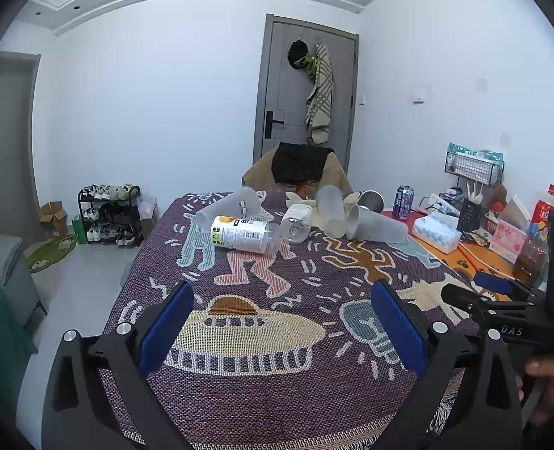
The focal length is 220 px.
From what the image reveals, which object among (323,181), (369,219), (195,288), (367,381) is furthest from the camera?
(323,181)

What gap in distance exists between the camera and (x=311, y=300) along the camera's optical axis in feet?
1.057

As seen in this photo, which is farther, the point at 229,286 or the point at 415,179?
the point at 415,179

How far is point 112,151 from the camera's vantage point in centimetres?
151.7

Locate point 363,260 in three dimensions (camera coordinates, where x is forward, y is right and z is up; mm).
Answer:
(437, 179, -74)

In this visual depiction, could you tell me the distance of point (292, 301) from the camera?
318 mm

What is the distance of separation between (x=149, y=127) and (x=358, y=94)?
1.867 m

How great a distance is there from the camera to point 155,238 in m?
0.406

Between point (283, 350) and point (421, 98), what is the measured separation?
148.0 cm

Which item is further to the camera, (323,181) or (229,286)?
(323,181)

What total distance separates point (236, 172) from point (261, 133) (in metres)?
0.391

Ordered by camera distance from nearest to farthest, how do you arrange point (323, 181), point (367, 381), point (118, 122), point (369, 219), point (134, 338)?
point (134, 338) < point (367, 381) < point (369, 219) < point (323, 181) < point (118, 122)

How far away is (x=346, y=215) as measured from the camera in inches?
26.57

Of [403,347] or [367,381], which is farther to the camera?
[367,381]

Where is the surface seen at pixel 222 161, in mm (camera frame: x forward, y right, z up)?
(1798, -465, 533)

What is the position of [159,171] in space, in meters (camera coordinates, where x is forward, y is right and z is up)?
(1.710, -1.027, 0.458)

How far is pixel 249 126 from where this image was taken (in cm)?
171.5

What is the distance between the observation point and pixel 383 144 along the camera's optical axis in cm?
145.0

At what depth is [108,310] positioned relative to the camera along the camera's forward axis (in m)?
1.034

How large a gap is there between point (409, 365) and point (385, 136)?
1698 millimetres

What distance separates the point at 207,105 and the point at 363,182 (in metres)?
1.459

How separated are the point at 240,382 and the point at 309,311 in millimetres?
147

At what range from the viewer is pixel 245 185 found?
4.074 ft
